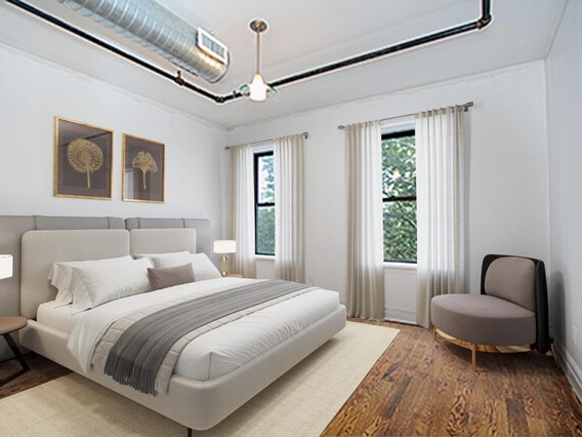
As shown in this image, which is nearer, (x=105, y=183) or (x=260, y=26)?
(x=260, y=26)

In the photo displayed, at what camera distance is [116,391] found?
209 cm

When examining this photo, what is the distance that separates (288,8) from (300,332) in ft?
8.44

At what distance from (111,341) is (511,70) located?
4.47 m

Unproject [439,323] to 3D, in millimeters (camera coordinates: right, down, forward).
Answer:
(1425, 1007, 2933)

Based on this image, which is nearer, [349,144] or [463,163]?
[463,163]

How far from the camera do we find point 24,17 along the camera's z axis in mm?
2607

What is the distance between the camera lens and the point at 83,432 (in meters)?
1.89

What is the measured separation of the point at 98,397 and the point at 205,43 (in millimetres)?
2732

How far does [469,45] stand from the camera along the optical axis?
288cm

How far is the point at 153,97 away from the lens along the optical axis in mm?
4177

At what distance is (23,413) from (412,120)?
4475 millimetres

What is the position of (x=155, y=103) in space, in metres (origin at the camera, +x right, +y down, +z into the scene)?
(-1.83, -1.56, 4.29)

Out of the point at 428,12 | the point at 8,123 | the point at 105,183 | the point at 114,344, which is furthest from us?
the point at 105,183

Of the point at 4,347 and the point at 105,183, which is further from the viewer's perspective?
the point at 105,183

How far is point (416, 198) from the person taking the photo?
12.6 ft

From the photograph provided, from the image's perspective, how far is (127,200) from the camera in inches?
155

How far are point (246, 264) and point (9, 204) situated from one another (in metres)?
2.98

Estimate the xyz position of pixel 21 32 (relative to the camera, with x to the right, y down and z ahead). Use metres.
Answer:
(-2.33, -1.61, 2.78)

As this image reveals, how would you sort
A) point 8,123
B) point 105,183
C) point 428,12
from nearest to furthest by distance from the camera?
point 428,12 < point 8,123 < point 105,183

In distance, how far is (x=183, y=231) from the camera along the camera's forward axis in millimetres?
4371

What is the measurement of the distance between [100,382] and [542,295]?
11.5 feet

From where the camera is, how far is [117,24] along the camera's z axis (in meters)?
2.00
